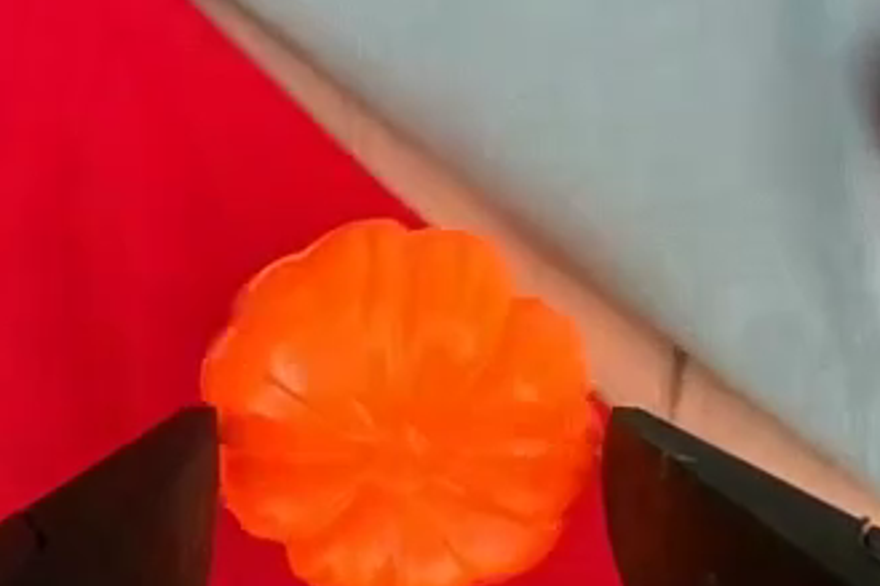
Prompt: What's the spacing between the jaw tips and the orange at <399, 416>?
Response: approximately 0.3 in

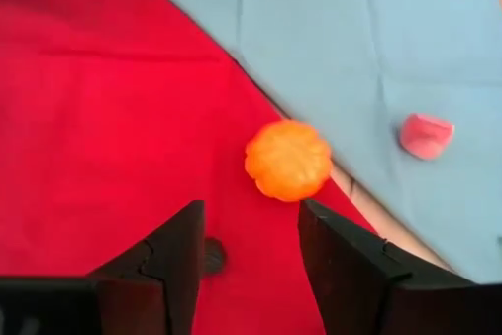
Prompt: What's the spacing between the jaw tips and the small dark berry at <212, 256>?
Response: approximately 3.2 in

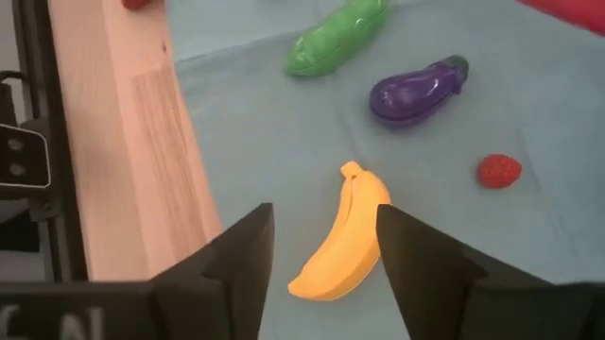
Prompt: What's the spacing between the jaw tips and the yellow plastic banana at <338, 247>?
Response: approximately 3.2 in

